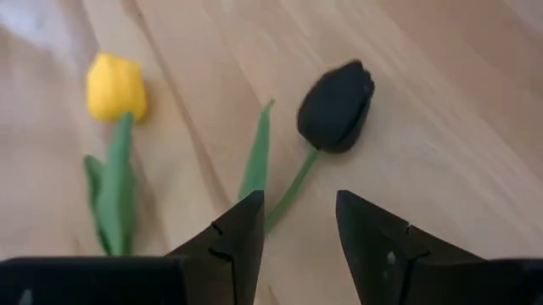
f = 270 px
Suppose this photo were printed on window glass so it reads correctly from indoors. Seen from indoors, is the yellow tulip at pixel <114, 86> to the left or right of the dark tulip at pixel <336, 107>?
Left.
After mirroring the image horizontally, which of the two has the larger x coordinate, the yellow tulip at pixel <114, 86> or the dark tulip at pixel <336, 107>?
The yellow tulip.
